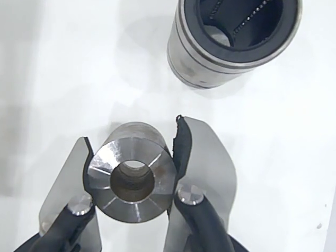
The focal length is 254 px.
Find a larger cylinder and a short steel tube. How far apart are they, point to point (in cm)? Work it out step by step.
Larger cylinder: at (192, 50), depth ≈ 10.8 cm
Short steel tube: at (101, 167), depth ≈ 10.0 cm
Difference across the image ≈ 6.2 cm
Depth difference = 10.8 − 10.0 = 0.8 cm
Total distance = √(difference across the image² + depth difference²) = √(6.2² + 0.8²) = 6.3 cm
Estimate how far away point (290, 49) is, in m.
0.166
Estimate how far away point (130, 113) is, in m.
0.176
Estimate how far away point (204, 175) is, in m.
0.092
